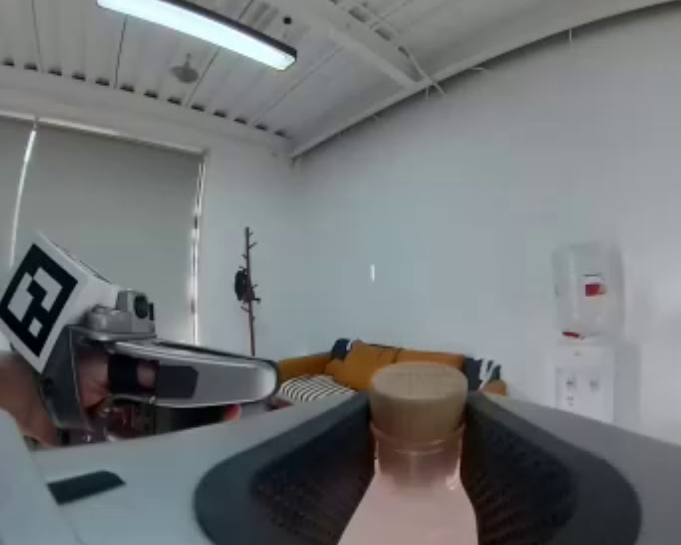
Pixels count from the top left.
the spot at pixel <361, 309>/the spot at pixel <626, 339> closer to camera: spot at pixel <626, 339>
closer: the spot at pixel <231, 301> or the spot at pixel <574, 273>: spot at pixel <574, 273>
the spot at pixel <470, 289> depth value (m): 1.85
